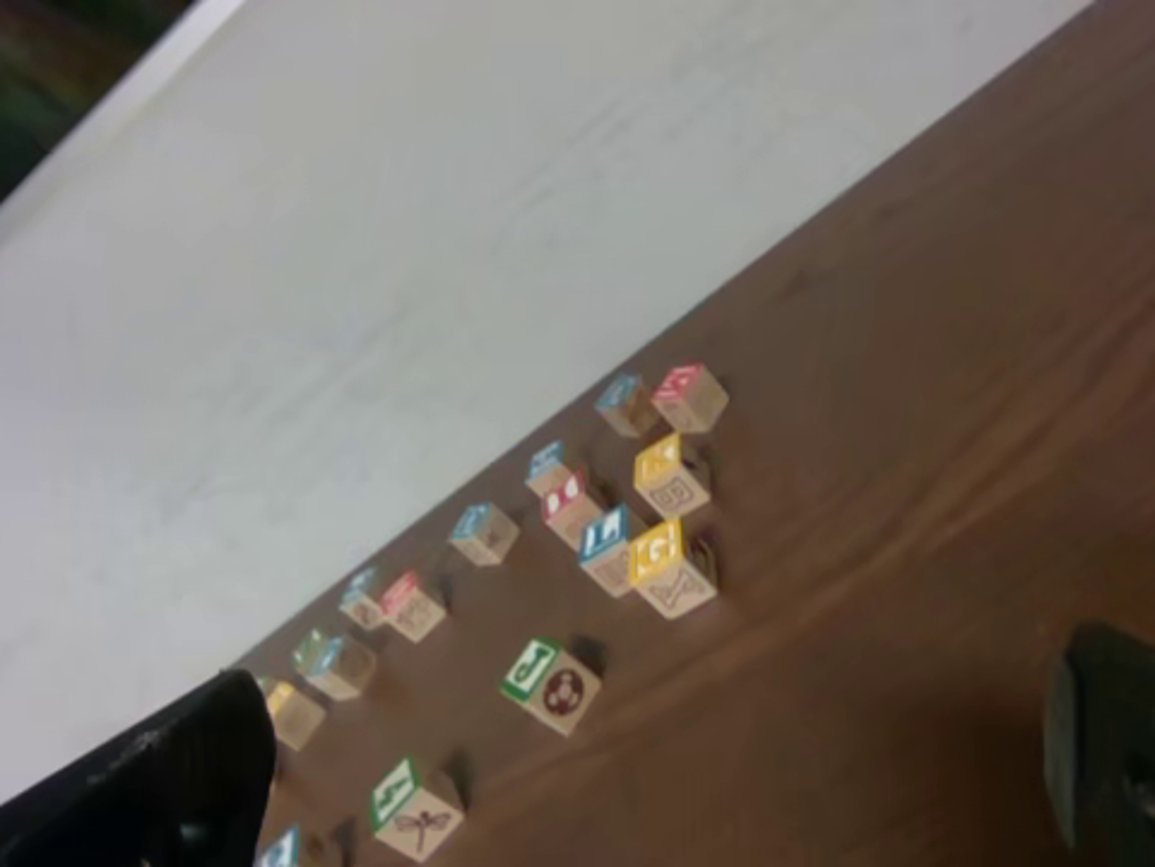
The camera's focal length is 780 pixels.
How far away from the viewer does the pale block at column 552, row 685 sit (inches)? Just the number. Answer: 14.1
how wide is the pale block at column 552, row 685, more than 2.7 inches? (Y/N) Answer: N
